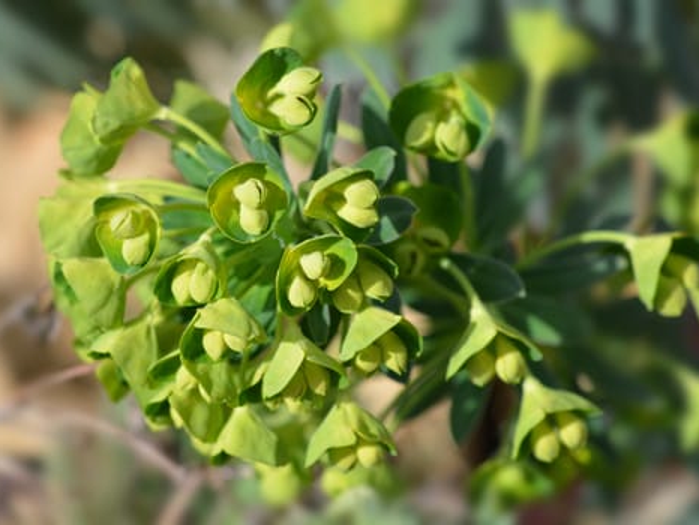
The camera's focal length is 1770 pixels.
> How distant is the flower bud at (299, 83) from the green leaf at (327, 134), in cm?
Roughly 1.9 cm in a straight line.
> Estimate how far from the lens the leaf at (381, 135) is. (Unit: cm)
I'd say 27.7 cm.
